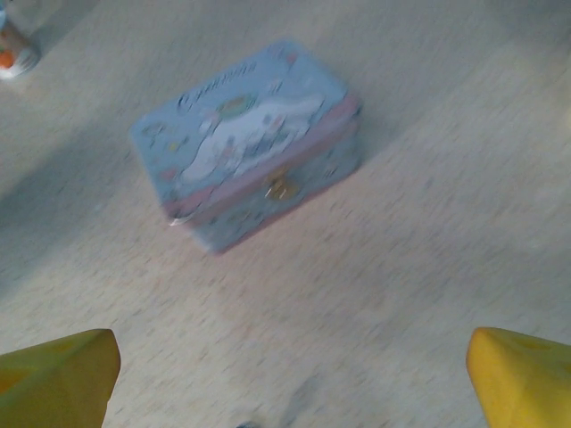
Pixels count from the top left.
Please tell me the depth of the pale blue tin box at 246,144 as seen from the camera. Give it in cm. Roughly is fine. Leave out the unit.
28

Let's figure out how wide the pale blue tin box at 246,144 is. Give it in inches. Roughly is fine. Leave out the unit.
7

